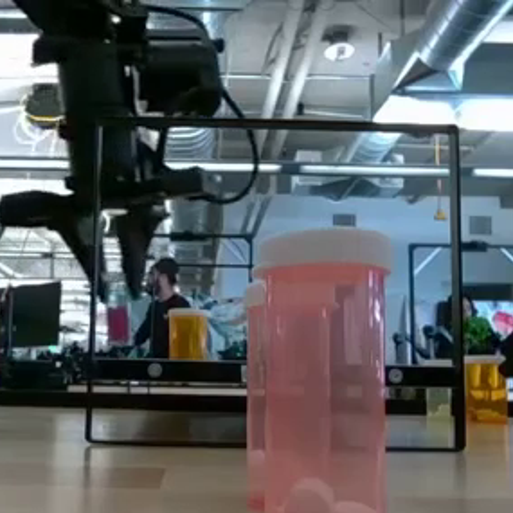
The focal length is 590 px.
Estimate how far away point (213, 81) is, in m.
0.492
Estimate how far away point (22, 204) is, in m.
0.493
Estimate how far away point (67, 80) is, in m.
0.471
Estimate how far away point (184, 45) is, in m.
0.488
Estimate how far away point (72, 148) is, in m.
0.480
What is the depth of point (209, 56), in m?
0.488
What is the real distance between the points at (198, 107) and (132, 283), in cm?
16.4
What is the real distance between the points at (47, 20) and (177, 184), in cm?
18.9
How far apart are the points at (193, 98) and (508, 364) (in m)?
0.336
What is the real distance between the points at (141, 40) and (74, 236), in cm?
17.5
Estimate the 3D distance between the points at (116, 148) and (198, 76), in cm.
9.4
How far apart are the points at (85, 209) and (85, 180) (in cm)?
3.1
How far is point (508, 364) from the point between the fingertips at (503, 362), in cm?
2.5
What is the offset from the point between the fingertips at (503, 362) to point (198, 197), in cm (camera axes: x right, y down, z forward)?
-23.1, -12.5, 0.0
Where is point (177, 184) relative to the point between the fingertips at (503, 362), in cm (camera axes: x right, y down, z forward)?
-24.7, -13.6, 0.3
